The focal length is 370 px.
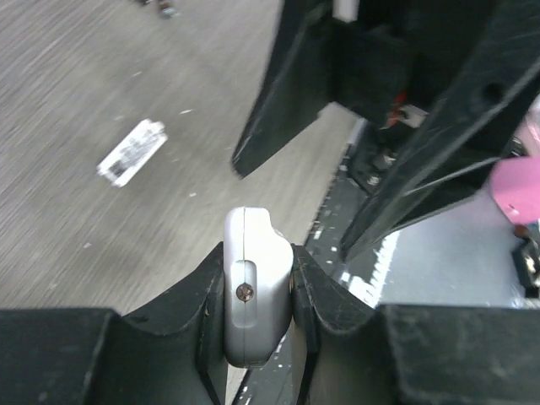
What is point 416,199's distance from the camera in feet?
0.528

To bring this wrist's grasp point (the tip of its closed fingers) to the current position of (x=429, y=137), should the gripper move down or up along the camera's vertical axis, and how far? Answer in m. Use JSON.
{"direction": "up", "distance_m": 0.042}

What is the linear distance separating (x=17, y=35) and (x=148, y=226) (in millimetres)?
166

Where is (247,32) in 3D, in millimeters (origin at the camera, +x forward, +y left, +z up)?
(392, 24, 183)

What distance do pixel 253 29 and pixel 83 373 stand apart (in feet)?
1.375

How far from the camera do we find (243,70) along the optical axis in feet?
1.246

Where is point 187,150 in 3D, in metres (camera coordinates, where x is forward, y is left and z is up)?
(0.325, 0.074, 0.046)

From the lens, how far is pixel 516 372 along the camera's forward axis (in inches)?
1.22

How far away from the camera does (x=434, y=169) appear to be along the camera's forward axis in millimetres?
136

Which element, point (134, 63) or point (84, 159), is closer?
point (84, 159)

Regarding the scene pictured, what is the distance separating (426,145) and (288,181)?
260 millimetres

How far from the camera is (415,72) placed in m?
0.175

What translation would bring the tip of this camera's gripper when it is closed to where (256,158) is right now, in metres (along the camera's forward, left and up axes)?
(0.041, 0.002, 0.042)

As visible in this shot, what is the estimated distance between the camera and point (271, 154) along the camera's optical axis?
0.198 metres

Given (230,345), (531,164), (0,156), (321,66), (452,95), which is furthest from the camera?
(531,164)

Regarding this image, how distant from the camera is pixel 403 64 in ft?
0.546

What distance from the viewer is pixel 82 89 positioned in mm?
279

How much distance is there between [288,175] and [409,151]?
10.16 inches

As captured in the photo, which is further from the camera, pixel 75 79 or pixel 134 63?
pixel 134 63

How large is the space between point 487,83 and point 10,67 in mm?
292

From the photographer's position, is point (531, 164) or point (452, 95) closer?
point (452, 95)

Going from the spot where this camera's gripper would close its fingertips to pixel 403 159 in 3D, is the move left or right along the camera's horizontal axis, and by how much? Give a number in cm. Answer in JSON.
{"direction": "right", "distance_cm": 5.5}

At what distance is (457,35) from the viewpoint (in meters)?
0.143

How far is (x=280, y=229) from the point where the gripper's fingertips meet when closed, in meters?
0.225

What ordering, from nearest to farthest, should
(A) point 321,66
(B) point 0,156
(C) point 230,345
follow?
1. (C) point 230,345
2. (A) point 321,66
3. (B) point 0,156

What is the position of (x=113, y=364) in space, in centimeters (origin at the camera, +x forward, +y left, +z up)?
(3.9, 1.7, -1.8)

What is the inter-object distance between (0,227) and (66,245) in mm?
41
